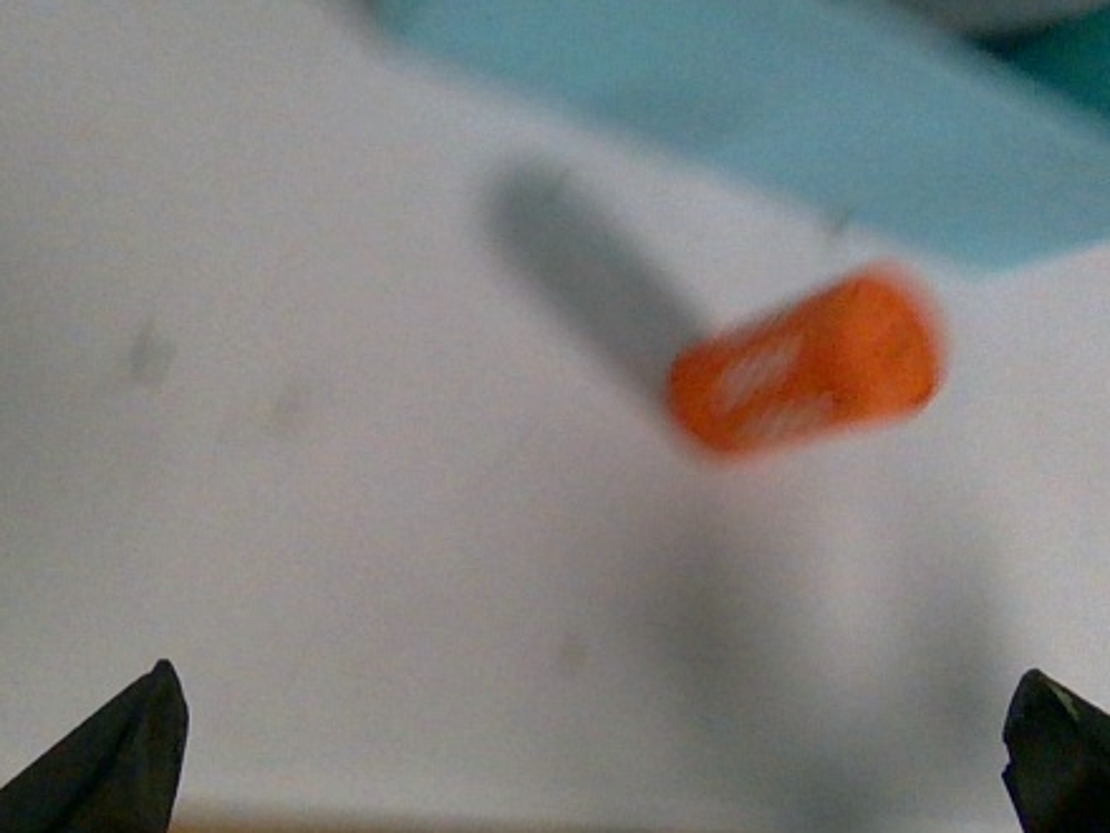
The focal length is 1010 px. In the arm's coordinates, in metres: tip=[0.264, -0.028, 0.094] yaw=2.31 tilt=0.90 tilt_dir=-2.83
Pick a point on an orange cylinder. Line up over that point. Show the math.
Orange cylinder: pixel (851, 354)
Where the gripper would land: (170, 718)
Offset right in the picture ≈ 0.160 m
Offset up in the picture ≈ 0.103 m
Picture right, in the arm's axes = (cos(yaw), sin(yaw)) = (cos(2.31), sin(2.31)) = (-0.674, 0.739)
Picture up, in the arm's axes = (-sin(yaw), cos(yaw)) = (-0.739, -0.674)
Move = offset right × picture right + offset up × picture up = 0.160 × (-0.674, 0.739) + 0.103 × (-0.739, -0.674) = (-0.184, 0.049) m
Goal = tip + move = (0.264, -0.028) + (-0.184, 0.049) = (0.080, 0.021) m
Distance to move = √((-0.184)² + 0.049²) = 0.190 m
Lined up already (within 0.02 m)? 0.190 ≥ 0.02, so no
